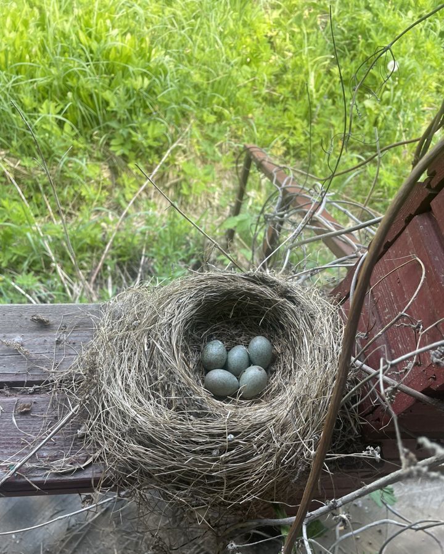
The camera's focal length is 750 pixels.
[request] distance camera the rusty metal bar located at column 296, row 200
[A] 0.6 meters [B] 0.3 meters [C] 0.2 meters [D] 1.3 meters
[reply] [D]
